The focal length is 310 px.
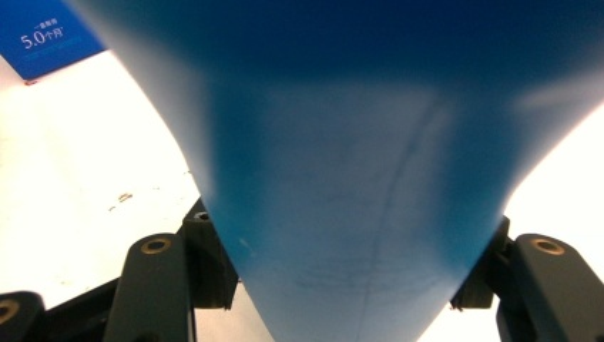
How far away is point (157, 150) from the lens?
0.722ft

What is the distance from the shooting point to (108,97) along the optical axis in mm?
262

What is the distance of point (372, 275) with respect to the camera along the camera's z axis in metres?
0.062

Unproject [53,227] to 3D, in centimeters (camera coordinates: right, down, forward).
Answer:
(-15.1, 3.4, 18.6)

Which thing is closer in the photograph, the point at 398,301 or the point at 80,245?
the point at 398,301

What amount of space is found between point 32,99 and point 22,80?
38mm

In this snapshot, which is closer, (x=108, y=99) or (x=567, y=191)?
(x=567, y=191)

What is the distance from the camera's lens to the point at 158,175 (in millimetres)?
206

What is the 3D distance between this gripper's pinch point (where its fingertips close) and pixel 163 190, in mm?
130

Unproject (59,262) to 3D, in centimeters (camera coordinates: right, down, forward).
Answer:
(-13.5, 5.2, 17.2)

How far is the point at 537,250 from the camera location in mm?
67

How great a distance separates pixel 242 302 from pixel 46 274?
11.2cm

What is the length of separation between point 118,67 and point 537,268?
0.336 metres

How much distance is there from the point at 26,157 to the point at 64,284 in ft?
0.389

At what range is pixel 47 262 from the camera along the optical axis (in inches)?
6.79

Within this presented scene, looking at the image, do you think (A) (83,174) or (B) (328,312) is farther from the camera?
(A) (83,174)

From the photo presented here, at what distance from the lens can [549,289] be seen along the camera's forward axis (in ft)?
0.183

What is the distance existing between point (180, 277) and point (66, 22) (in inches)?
12.75

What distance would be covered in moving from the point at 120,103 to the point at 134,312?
0.252 m

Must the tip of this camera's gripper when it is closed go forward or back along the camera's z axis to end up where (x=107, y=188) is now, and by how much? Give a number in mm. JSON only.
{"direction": "forward", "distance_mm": 89}

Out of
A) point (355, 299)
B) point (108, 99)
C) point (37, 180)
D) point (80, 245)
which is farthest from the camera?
point (108, 99)

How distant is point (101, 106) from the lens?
255 millimetres

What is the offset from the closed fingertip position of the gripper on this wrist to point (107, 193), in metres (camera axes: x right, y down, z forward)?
(-0.135, 0.008, 0.088)

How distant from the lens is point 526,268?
6.2cm

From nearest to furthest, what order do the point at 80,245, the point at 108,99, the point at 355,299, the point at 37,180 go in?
the point at 355,299, the point at 80,245, the point at 37,180, the point at 108,99

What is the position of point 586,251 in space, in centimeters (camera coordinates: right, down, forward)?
(14.6, 4.2, 15.8)

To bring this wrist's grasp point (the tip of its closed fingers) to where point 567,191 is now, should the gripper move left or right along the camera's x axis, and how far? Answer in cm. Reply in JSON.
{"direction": "right", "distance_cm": 14.7}
